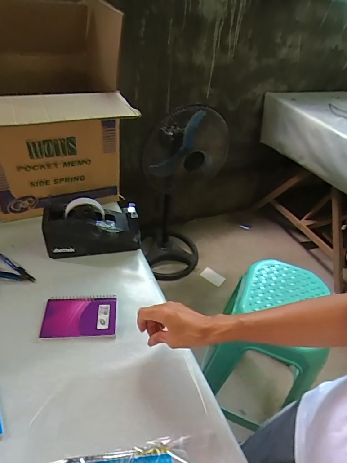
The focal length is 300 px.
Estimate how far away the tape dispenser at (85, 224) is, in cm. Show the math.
Edge pixels: (42, 231), (138, 221)
Actual span ≈ 21.1 cm
Span in the image = sqrt((138 - 42)^2 + (231 - 221)^2) = 97 px
Distance = focal length * actual span / span in the image = 300 * 21.1 / 97 = 65.3 cm
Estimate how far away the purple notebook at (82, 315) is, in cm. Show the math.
Edge pixels: (42, 319), (116, 317)
Actual span ≈ 13.5 cm
Span in the image = sqrt((116 - 42)^2 + (319 - 317)^2) = 74 px
Distance = focal length * actual span / span in the image = 300 * 13.5 / 74 = 54.7 cm
